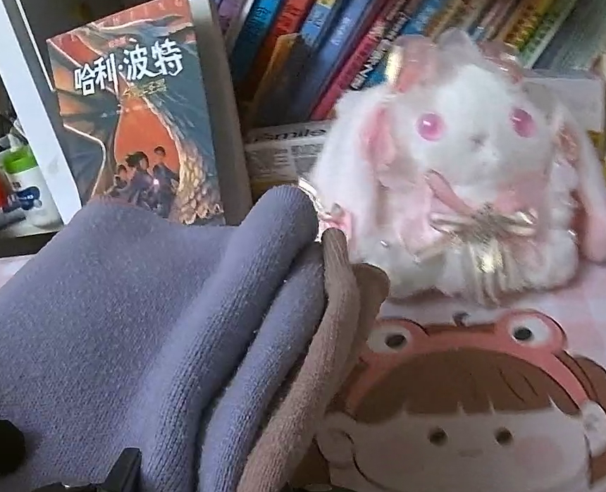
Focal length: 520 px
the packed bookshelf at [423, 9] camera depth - 0.423 metres
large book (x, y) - [141, 115]
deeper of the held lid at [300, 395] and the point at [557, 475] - not in the image
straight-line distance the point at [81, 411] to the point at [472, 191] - 0.264 metres
